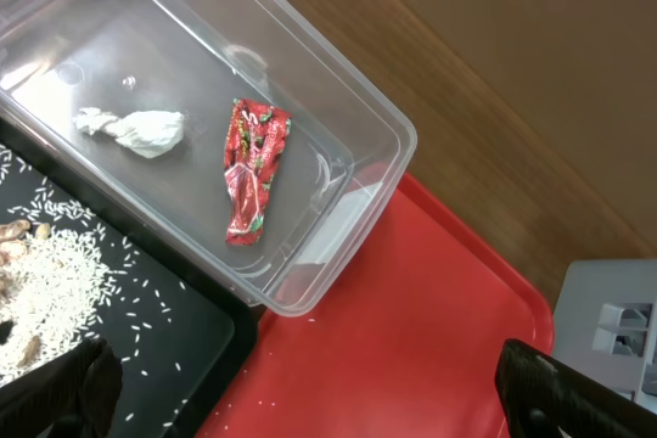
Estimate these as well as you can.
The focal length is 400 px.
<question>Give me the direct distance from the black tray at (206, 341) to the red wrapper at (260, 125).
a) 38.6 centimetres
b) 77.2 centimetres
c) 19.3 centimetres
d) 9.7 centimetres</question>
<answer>c) 19.3 centimetres</answer>
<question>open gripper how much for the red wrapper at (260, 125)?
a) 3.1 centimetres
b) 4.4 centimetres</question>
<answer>b) 4.4 centimetres</answer>
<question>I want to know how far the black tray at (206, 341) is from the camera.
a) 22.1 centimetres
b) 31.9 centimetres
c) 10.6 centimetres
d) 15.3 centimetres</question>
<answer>b) 31.9 centimetres</answer>
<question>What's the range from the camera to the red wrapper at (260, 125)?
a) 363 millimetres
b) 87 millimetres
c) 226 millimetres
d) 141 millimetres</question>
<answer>a) 363 millimetres</answer>
